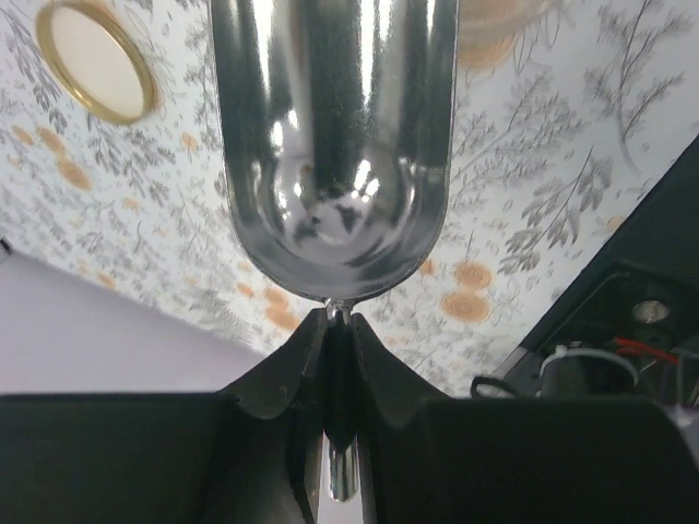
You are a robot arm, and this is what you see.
Input: If I'm looking through this camera, how far away is pixel (583, 380)?
A: 4.5 centimetres B: 30.0 centimetres C: 15.9 centimetres D: 8.5 centimetres
Output: B: 30.0 centimetres
Input: Check whether pixel (163, 370) lies at a greater depth than pixel (596, 176).
A: No B: Yes
Output: B: Yes
Input: Find the distance between pixel (352, 361) and the camera.
A: 56.0 centimetres B: 25.6 centimetres C: 122.6 centimetres D: 11.7 centimetres
Output: D: 11.7 centimetres
Input: What is the depth value of pixel (437, 369)?
A: 122.6 centimetres B: 44.6 centimetres C: 74.0 centimetres
Output: B: 44.6 centimetres
Input: Pixel (571, 379) and pixel (372, 504): which one is nearer to the camera?
A: pixel (571, 379) B: pixel (372, 504)
Output: B: pixel (372, 504)
Input: How far is pixel (372, 504) located from pixel (596, 176)?
A: 41.0 centimetres B: 22.4 centimetres
Output: B: 22.4 centimetres
